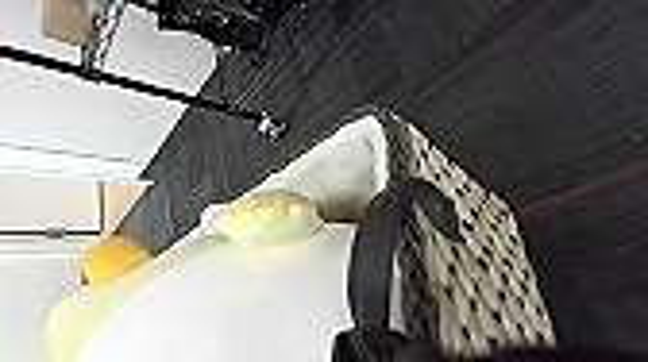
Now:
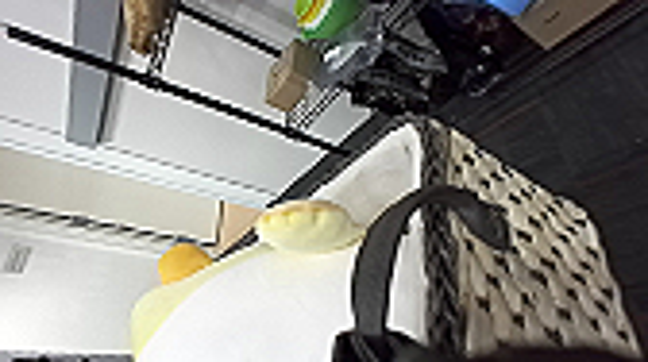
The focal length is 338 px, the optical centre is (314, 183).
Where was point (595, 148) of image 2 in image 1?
[429, 56]
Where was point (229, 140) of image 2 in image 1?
[51, 102]
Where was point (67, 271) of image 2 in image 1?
out of view
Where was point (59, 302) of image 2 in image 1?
out of view
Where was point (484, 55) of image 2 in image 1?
out of view
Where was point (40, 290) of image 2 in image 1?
out of view
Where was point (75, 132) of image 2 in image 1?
out of view
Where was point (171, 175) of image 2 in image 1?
out of view
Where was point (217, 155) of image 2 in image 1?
[44, 124]
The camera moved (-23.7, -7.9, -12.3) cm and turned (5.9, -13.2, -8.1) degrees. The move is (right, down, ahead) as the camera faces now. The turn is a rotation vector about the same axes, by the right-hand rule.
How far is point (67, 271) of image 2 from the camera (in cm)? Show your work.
Match in image 1: out of view, so can't triangulate
Depth ≈ 249.5 cm
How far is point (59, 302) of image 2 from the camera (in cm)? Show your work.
Match in image 1: out of view, so can't triangulate
Depth ≈ 239.2 cm
